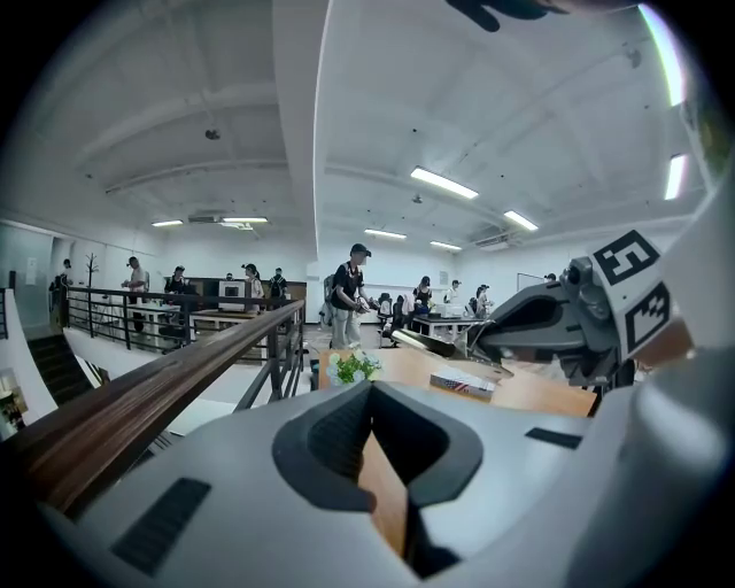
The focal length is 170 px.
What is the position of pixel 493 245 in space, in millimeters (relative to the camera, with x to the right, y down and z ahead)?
(3898, -1518, 4550)

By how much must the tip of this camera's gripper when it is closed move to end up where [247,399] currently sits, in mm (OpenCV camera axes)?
(-381, 276, 321)

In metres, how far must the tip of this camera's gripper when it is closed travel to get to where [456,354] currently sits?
0.092

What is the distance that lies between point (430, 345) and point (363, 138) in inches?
122.57

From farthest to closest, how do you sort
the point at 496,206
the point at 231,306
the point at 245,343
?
the point at 496,206
the point at 231,306
the point at 245,343

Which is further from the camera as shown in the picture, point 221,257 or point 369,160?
point 221,257

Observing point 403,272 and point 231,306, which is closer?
point 231,306

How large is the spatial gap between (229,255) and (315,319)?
10.625 ft

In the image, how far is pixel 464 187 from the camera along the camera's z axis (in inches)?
83.57

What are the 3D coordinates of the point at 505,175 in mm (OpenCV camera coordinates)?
(2635, -2263, 2365)

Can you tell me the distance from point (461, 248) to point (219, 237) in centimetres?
770.8

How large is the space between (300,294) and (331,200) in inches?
110.03

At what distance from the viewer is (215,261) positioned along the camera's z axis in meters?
4.072

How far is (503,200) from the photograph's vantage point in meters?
3.174

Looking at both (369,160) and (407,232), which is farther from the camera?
(407,232)

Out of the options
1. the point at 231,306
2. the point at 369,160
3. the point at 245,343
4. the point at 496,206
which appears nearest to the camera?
the point at 245,343

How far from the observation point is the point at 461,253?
5.742 metres

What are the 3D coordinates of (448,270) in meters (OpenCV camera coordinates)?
(2.895, -0.847, 5.778)

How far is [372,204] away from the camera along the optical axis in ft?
13.005

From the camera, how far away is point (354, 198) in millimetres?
3690

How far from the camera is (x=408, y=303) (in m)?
2.659

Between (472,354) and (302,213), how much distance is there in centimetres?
239.6

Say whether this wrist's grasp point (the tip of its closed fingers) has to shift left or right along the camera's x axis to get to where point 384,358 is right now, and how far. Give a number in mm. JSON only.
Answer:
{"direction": "right", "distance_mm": 87}

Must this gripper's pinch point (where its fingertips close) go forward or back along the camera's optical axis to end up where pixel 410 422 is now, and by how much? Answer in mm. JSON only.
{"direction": "back", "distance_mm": 40}

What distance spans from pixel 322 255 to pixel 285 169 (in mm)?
2711

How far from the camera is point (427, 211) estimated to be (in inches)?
160.83

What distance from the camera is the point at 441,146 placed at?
2.105 meters
